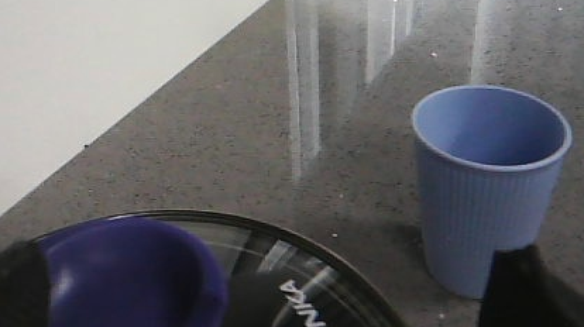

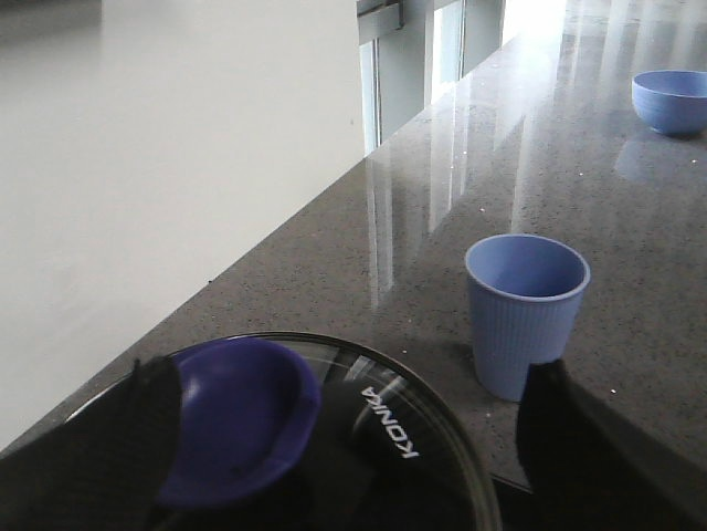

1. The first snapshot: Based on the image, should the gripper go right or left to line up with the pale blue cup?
right
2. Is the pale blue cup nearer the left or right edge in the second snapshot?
right
